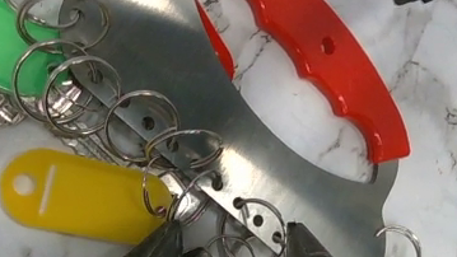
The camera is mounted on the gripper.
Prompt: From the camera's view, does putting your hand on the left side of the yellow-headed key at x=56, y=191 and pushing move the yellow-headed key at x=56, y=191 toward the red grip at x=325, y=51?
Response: Yes

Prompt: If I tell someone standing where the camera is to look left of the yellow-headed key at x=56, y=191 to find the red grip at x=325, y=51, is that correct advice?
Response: No

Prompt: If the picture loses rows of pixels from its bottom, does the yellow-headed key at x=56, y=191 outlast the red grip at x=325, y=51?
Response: No

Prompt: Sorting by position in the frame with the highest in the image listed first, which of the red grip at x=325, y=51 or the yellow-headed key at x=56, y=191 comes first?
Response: The red grip

